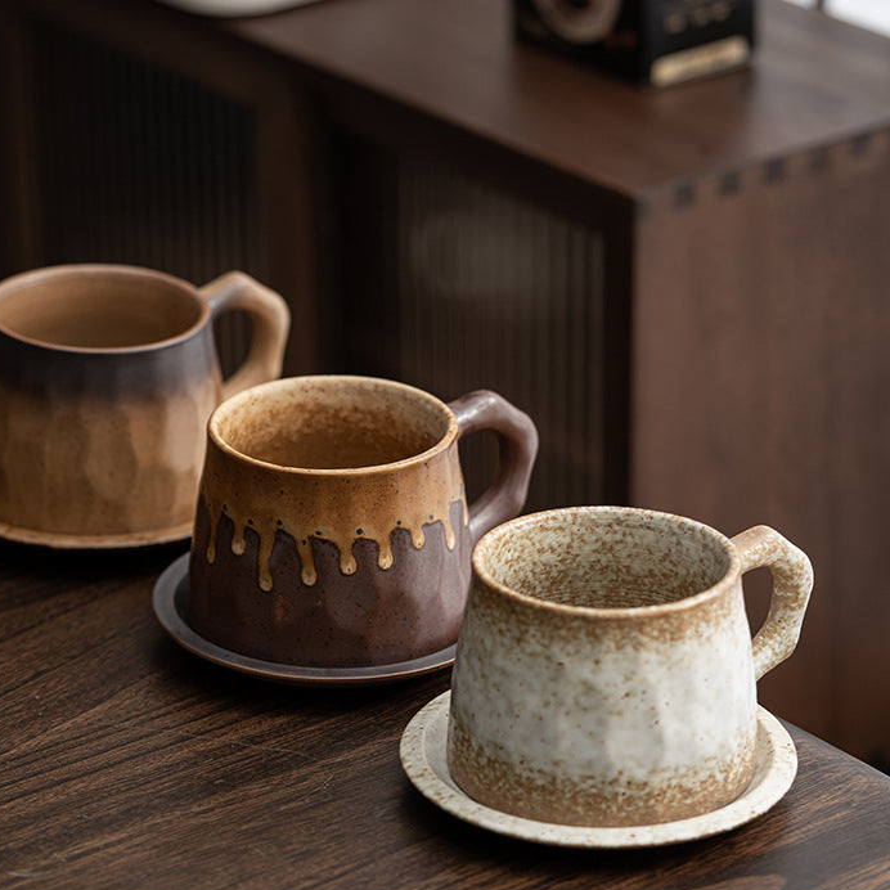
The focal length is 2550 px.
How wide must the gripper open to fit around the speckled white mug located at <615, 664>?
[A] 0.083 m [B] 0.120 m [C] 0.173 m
[B] 0.120 m

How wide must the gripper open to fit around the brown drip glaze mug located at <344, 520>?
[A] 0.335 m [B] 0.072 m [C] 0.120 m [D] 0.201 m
[C] 0.120 m

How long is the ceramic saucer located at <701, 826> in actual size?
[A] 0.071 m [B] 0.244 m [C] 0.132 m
[C] 0.132 m

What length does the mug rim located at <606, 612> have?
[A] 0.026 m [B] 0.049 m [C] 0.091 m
[C] 0.091 m

